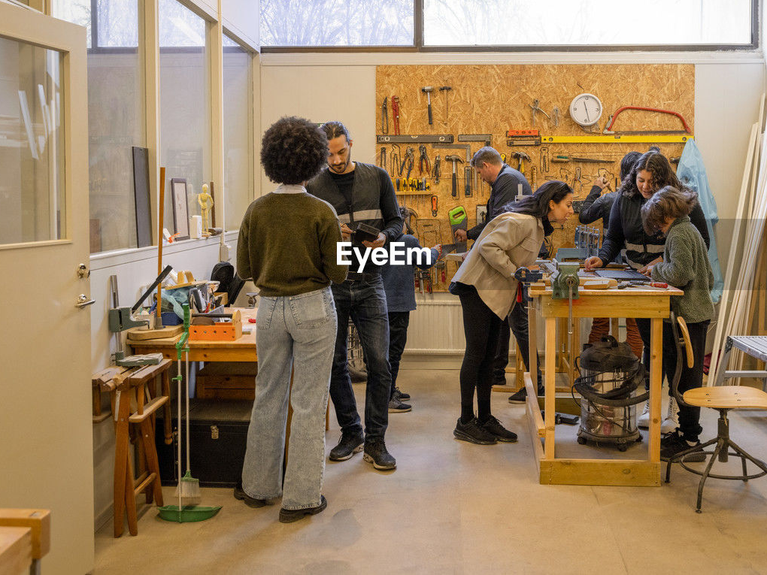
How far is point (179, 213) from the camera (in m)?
3.926
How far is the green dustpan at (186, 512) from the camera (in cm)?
301.0
